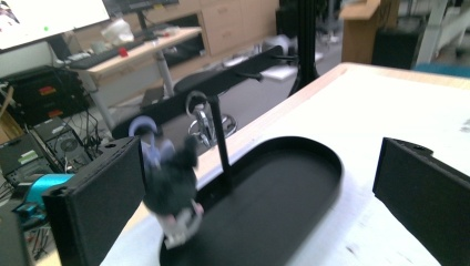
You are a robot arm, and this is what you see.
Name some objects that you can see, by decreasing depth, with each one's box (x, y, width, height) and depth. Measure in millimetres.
1. wooden drawer cabinet: [206, 25, 38, 29], 2862 mm
2. wooden drawer cabinet: [202, 1, 40, 30], 2733 mm
3. cardboard box: [339, 0, 61, 64], 2027 mm
4. cardboard box: [0, 112, 23, 32], 1810 mm
5. white plastic bag: [101, 18, 33, 27], 1504 mm
6. black keyboard: [69, 40, 75, 30], 1232 mm
7. black oval tray: [160, 136, 183, 130], 363 mm
8. dark plush keychain: [129, 116, 75, 132], 245 mm

